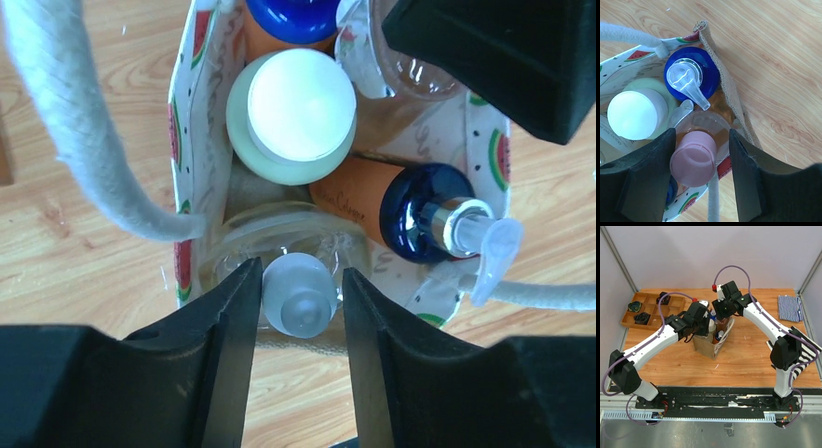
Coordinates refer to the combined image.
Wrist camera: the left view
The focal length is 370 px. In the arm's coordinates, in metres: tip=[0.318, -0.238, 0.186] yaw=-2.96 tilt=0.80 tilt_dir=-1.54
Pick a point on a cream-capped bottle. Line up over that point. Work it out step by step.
Cream-capped bottle: at (292, 115)
Where the gripper would land: (301, 272)
Gap right in the image ≈ -0.004 m
Gap up in the image ≈ 0.065 m
Image right, in the arm's axes = (cos(yaw), sin(yaw)) = (cos(-2.96), sin(-2.96)) = (-0.984, -0.181)
Image up, in the arm's axes = (-sin(yaw), cos(yaw)) = (0.181, -0.984)
Move = gap right × image right + gap up × image up = -0.004 × (-0.984, -0.181) + 0.065 × (0.181, -0.984) = (0.016, -0.063) m
Target = tip + move = (0.318, -0.238) + (0.016, -0.063) = (0.334, -0.301) m
Length of the move = √(0.016² + (-0.063)²) = 0.065 m
Lined up to begin with (within 0.02 m)? 0.065 ≥ 0.02, so no
